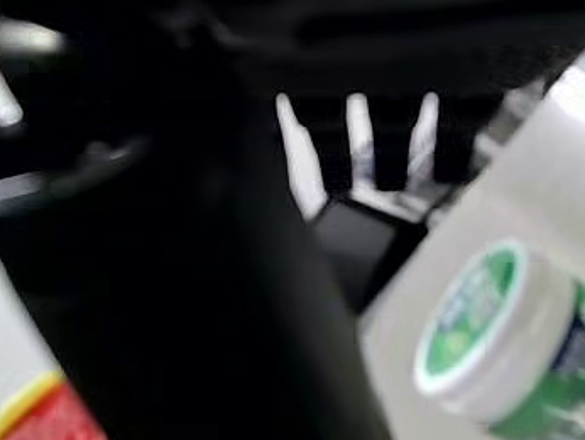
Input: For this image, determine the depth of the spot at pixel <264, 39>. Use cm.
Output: 5.9
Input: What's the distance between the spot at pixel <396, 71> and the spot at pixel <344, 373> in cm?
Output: 4.6
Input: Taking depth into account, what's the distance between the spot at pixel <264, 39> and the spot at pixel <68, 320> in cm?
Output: 4.1
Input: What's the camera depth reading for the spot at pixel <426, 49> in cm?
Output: 6.2
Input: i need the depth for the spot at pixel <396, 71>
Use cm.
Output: 6.8
